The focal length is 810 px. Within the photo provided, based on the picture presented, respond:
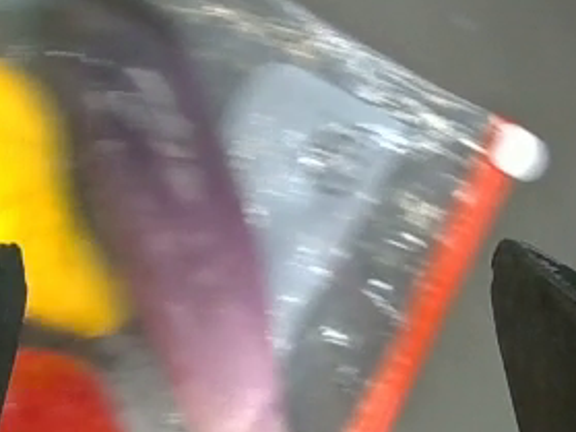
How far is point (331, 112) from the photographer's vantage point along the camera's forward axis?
26.2 centimetres

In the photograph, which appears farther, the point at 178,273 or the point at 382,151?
the point at 382,151

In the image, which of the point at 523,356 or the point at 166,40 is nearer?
the point at 523,356

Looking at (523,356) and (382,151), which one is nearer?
(523,356)

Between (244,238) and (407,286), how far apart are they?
66 millimetres

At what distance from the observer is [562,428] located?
12.0cm

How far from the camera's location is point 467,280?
0.895 feet

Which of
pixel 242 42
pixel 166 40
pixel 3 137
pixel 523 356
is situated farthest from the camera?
pixel 242 42

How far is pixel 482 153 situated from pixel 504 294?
13.4 centimetres

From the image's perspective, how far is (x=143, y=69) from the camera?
212 millimetres

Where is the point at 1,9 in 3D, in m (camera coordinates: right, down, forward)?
(-0.080, -0.057, 0.217)

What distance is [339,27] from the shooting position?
0.263m

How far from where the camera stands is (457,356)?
0.897 ft

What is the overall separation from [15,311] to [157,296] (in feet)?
0.257

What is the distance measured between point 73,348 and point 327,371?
0.083m

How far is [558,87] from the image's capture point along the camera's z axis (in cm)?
27.9

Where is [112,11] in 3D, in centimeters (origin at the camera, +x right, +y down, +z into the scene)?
(-4.8, -5.5, 21.4)

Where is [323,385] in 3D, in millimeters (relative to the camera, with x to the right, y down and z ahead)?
(11, 53, 260)

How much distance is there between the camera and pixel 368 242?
0.871 feet

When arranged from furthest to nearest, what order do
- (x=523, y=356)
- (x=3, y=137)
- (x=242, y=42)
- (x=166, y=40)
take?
(x=242, y=42) > (x=166, y=40) > (x=3, y=137) > (x=523, y=356)

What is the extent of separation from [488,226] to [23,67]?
0.516 feet

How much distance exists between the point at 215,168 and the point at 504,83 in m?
0.111

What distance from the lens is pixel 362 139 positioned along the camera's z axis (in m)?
0.265
